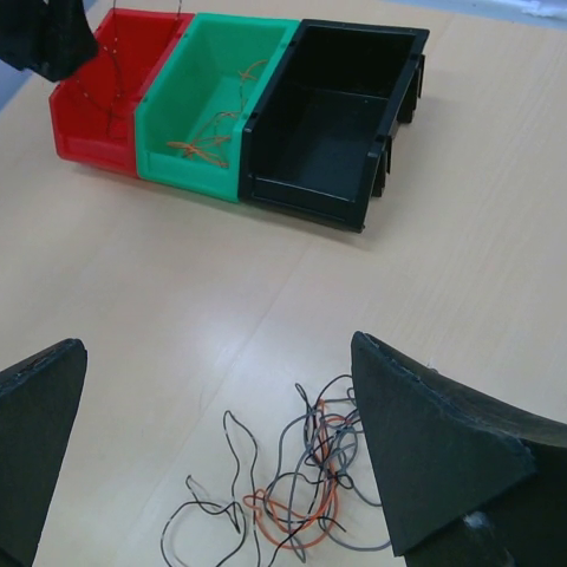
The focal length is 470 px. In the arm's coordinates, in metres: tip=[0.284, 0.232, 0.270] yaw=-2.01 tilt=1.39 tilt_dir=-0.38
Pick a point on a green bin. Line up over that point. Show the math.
Green bin: pixel (191, 115)
Spot straight below the gripper: (315, 459)
Error right in the picture ≈ -0.098 m
Error up in the picture ≈ 0.361 m
Picture right, in the arm's axes = (cos(yaw), sin(yaw)) = (cos(-2.01), sin(-2.01)) = (-0.425, -0.905)
Picture up, in the arm's axes = (-sin(yaw), cos(yaw)) = (0.905, -0.425)
Move = error right · picture right + error up · picture up = -0.098 · (-0.425, -0.905) + 0.361 · (0.905, -0.425) = (0.368, -0.065) m
Target = tip + move = (0.284, 0.232) + (0.368, -0.065) = (0.652, 0.167) m
Distance to move = √(0.368² + (-0.065)²) = 0.374 m
Lined up to begin with (within 0.02 m)? 0.374 ≥ 0.02, so no
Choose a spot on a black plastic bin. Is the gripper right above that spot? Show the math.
Black plastic bin: pixel (339, 93)
Spot straight below the gripper: (315, 459)
Error right in the picture ≈ 0.062 m
Error up in the picture ≈ 0.358 m
Picture right, in the arm's axes = (cos(yaw), sin(yaw)) = (cos(-2.01), sin(-2.01)) = (-0.425, -0.905)
Picture up, in the arm's axes = (-sin(yaw), cos(yaw)) = (0.905, -0.425)
Move = error right · picture right + error up · picture up = 0.062 · (-0.425, -0.905) + 0.358 · (0.905, -0.425) = (0.298, -0.208) m
Target = tip + move = (0.284, 0.232) + (0.298, -0.208) = (0.582, 0.024) m
Distance to move = √(0.298² + (-0.208)²) = 0.363 m
Lined up (within 0.02 m)? 0.363 ≥ 0.02, so no
